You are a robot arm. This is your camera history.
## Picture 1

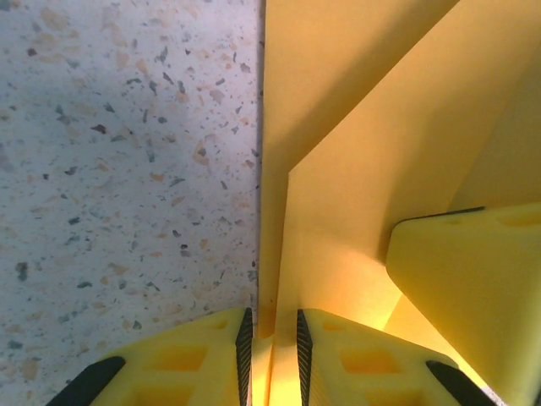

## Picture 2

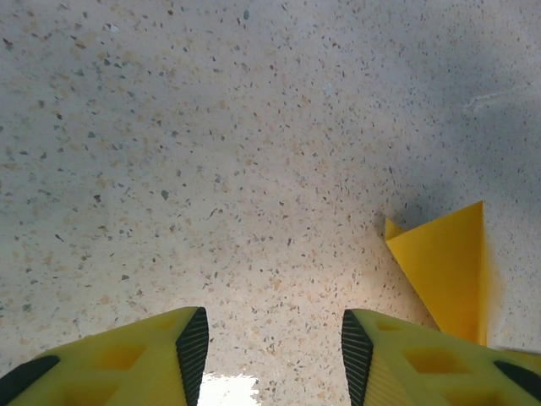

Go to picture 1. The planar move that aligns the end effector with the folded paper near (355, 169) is 0.02 metres right and 0.04 metres up.
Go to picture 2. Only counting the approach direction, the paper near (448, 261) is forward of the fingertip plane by 0.11 metres.
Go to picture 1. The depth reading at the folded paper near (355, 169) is 0.09 metres.
